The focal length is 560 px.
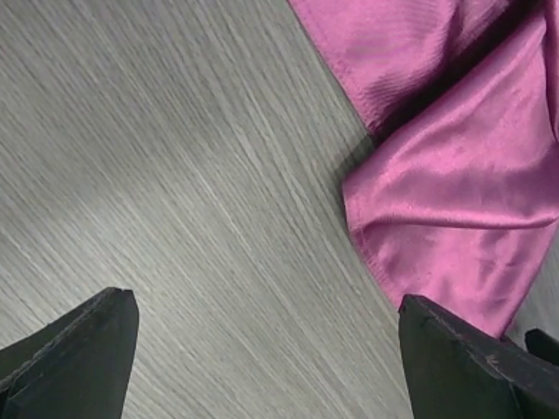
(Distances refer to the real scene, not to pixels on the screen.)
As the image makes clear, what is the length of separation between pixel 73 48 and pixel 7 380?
16.1 centimetres

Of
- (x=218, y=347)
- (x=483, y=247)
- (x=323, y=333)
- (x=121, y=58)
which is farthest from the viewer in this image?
(x=483, y=247)

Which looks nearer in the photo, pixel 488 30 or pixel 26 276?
pixel 26 276

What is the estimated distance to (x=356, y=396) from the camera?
33.6 centimetres

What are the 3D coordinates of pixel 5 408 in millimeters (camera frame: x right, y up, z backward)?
(-38, -28, -77)

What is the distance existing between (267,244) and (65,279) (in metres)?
0.095

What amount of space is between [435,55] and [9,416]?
0.856 feet

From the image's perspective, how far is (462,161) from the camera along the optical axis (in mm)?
301

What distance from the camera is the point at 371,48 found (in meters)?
0.270

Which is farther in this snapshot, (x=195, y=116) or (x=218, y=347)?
(x=218, y=347)

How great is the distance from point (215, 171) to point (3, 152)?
8.7cm

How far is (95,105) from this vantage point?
0.224 meters

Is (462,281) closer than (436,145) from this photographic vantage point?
No

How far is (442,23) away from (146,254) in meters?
0.181

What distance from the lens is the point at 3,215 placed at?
8.68 inches

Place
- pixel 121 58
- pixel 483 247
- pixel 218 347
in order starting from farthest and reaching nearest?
pixel 483 247, pixel 218 347, pixel 121 58

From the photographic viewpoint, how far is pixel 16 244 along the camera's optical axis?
226 millimetres

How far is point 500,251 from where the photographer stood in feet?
1.116

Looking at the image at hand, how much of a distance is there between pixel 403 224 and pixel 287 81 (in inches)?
4.01

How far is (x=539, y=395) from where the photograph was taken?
7.5cm

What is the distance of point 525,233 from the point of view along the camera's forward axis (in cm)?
34.3

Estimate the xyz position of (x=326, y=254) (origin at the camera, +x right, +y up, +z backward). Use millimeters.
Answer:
(24, -24, -295)

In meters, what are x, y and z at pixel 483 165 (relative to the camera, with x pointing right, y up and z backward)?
(0.113, 0.024, -0.312)
